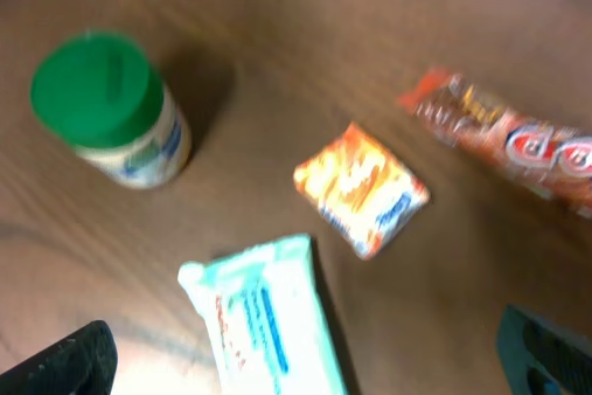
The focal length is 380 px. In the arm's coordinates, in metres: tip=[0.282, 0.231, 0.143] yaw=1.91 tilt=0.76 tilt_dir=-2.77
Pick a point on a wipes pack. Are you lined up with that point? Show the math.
Wipes pack: pixel (251, 290)
Where the gripper would land if lowered straight down: (304, 342)
Offset right in the image ≈ -0.030 m
Offset up in the image ≈ 0.029 m
Image right, in the arm's axes = (cos(yaw), sin(yaw)) = (cos(1.91), sin(1.91)) = (-0.333, 0.943)
Image up, in the arm's axes = (-sin(yaw), cos(yaw)) = (-0.943, -0.333)
Move = offset right · image right + offset up · image up = -0.030 · (-0.333, 0.943) + 0.029 · (-0.943, -0.333) = (-0.017, -0.038) m
Goal = tip + move = (0.282, 0.231) + (-0.017, -0.038) = (0.265, 0.193) m
Length of the move = √((-0.017)² + (-0.038)²) = 0.042 m
Lined up (within 0.02 m)? 0.042 ≥ 0.02, so no
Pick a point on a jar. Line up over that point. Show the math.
Jar: pixel (102, 99)
Where the gripper would land if lowered straight down: (304, 342)
Offset right in the image ≈ -0.104 m
Offset up in the image ≈ 0.119 m
Image right, in the arm's axes = (cos(yaw), sin(yaw)) = (cos(1.91), sin(1.91)) = (-0.333, 0.943)
Image up, in the arm's axes = (-sin(yaw), cos(yaw)) = (-0.943, -0.333)
Move = offset right · image right + offset up · image up = -0.104 · (-0.333, 0.943) + 0.119 · (-0.943, -0.333) = (-0.078, -0.138) m
Goal = tip + move = (0.282, 0.231) + (-0.078, -0.138) = (0.204, 0.093) m
Length of the move = √((-0.078)² + (-0.138)²) = 0.159 m
Lined up to begin with (within 0.02 m)? 0.159 ≥ 0.02, so no
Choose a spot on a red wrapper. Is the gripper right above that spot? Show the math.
Red wrapper: pixel (578, 170)
Where the gripper would land if lowered straight down: (304, 342)
Offset right in the image ≈ 0.174 m
Offset up in the image ≈ 0.104 m
Image right, in the arm's axes = (cos(yaw), sin(yaw)) = (cos(1.91), sin(1.91)) = (-0.333, 0.943)
Image up, in the arm's axes = (-sin(yaw), cos(yaw)) = (-0.943, -0.333)
Move = offset right · image right + offset up · image up = 0.174 · (-0.333, 0.943) + 0.104 · (-0.943, -0.333) = (-0.156, 0.129) m
Goal = tip + move = (0.282, 0.231) + (-0.156, 0.129) = (0.126, 0.360) m
Length of the move = √((-0.156)² + 0.129²) = 0.202 m
Lined up (within 0.02 m)? 0.202 ≥ 0.02, so no
